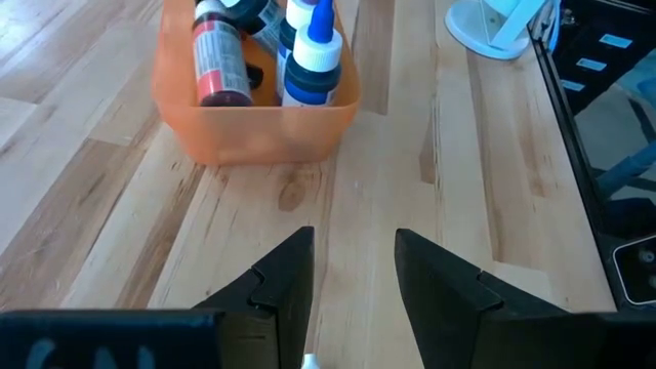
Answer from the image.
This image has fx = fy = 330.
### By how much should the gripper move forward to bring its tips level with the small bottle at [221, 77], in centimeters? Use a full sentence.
Only counting the approach direction, the small bottle at [221, 77] is forward of the fingertip plane by 12.9 centimeters.

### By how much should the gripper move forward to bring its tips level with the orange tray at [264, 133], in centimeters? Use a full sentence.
Only counting the approach direction, the orange tray at [264, 133] is forward of the fingertip plane by 11.5 centimeters.

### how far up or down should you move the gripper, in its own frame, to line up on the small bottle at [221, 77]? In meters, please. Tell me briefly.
Go 0.050 meters up.

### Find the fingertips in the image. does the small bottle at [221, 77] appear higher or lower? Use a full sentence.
The small bottle at [221, 77] is higher in the image.

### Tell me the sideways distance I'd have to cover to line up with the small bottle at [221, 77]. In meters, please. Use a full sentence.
The arm's lateral step to align the jaws with the small bottle at [221, 77] is 0.081 meters to the left.

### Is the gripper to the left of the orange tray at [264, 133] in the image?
No

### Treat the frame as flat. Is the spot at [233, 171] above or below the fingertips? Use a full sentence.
In the frame, the spot at [233, 171] is above the fingertips.

